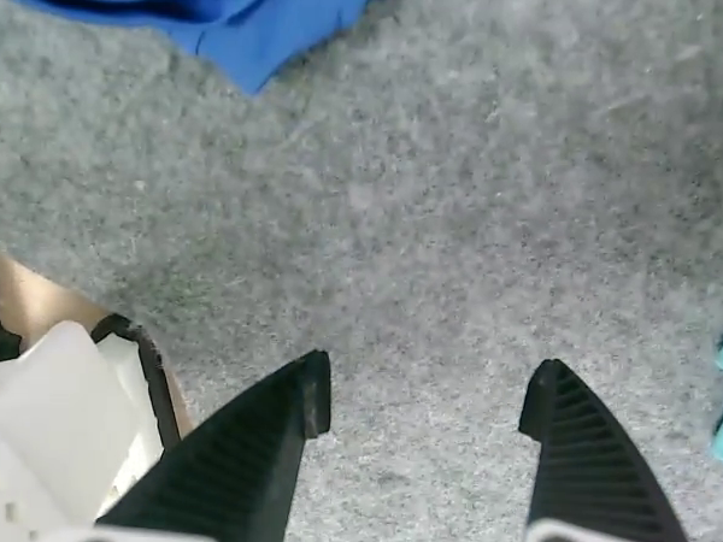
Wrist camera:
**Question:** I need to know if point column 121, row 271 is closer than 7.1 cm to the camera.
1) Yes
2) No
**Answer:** 2) No

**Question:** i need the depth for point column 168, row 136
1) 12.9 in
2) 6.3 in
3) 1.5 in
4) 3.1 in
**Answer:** 2) 6.3 in

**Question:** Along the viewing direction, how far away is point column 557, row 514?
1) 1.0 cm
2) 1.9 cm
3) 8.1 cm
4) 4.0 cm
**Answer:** 3) 8.1 cm

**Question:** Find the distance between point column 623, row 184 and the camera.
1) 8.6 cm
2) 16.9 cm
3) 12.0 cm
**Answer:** 2) 16.9 cm

